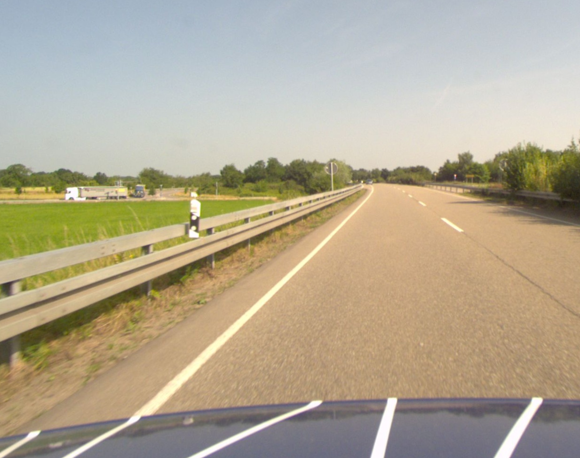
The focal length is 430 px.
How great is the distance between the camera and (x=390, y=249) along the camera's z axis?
974 centimetres

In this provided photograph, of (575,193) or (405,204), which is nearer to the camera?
(575,193)

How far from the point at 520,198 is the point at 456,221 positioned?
10262mm

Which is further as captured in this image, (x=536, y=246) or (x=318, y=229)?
(x=318, y=229)

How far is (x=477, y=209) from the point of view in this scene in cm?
1867

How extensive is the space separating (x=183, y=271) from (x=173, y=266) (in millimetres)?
335

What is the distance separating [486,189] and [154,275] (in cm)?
2826

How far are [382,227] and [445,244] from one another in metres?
4.37

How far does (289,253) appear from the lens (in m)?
10.2

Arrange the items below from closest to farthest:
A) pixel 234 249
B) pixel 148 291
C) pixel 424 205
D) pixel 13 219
pixel 148 291, pixel 234 249, pixel 424 205, pixel 13 219

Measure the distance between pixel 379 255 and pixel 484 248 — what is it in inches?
92.7

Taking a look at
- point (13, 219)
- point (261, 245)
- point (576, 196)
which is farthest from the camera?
point (13, 219)

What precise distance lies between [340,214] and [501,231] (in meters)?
9.35

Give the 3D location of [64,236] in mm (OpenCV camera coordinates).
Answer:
(-23259, 475, 54470)

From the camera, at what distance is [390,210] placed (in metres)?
20.9

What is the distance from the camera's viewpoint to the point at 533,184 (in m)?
18.8

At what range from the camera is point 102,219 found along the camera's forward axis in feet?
256

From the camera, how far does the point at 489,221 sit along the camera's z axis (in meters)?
13.9

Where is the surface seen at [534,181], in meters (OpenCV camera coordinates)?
(12.03, -2.22, 18.86)

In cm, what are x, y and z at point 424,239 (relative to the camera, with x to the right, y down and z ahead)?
(358, 32, 1084)

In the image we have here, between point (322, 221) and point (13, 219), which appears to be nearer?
point (322, 221)

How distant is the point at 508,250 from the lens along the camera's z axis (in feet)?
27.9

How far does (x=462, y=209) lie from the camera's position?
61.8 feet
